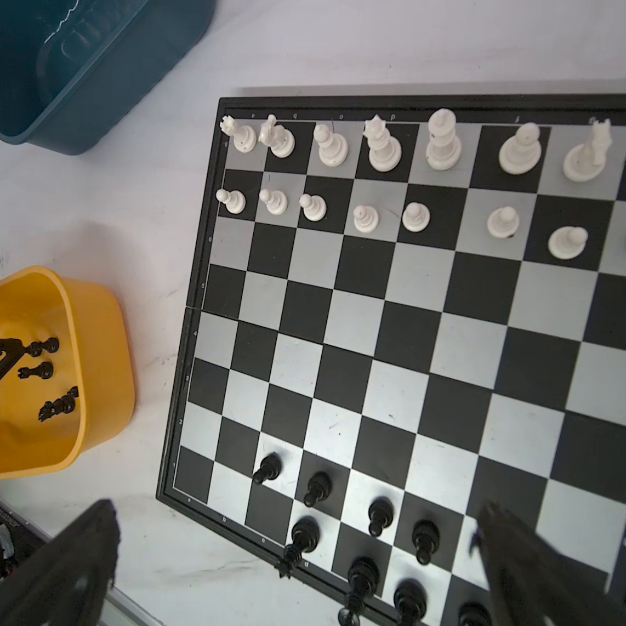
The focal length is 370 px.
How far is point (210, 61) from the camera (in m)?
0.324
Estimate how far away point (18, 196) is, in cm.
43.4
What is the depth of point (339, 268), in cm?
25.3
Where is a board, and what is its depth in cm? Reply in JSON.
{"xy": [407, 353], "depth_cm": 23.4}
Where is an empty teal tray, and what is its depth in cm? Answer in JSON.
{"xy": [9, 114], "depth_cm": 35.8}
